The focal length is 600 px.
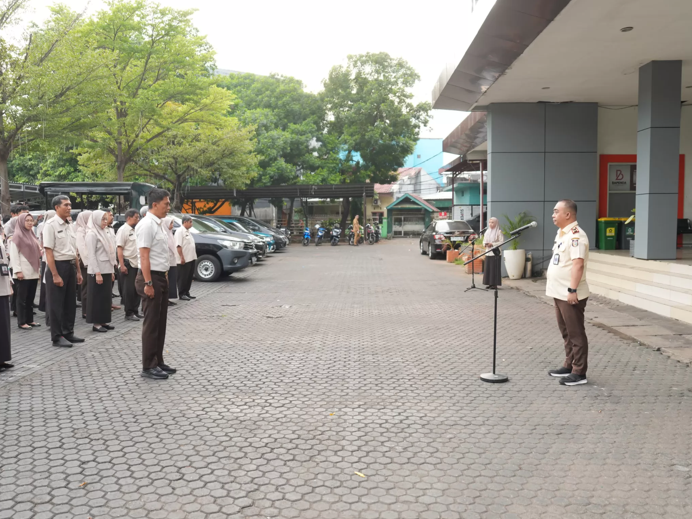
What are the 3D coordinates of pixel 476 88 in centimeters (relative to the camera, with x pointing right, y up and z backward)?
(281, 371, -1313)

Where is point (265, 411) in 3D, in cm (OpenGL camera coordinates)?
(-66, -125, -489)

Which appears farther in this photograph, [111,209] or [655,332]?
[111,209]

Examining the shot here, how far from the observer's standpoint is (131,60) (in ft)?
72.1

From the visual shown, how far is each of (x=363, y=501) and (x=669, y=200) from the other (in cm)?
950

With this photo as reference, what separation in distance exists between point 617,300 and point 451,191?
38.0 metres

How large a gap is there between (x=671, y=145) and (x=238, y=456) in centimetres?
984

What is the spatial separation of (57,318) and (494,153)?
35.6 feet

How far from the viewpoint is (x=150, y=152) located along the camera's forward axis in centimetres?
2696

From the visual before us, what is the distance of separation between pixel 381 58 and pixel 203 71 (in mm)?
17329

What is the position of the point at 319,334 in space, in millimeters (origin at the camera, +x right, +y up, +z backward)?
(-370, -1023, -8199)

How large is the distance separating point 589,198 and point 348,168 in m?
27.2

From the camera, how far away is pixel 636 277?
1075cm

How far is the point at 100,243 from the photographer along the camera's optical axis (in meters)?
8.56

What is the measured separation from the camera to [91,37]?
67.3 ft

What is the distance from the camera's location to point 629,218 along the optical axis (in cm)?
1470

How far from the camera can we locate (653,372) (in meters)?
6.17

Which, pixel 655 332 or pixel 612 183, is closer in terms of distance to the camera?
pixel 655 332

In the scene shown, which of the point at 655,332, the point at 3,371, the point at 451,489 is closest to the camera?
the point at 451,489

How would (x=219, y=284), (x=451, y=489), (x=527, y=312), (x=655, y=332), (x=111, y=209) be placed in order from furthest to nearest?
(x=111, y=209), (x=219, y=284), (x=527, y=312), (x=655, y=332), (x=451, y=489)

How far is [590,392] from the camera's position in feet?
17.8

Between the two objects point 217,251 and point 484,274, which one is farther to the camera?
point 217,251

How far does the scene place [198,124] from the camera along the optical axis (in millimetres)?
27700
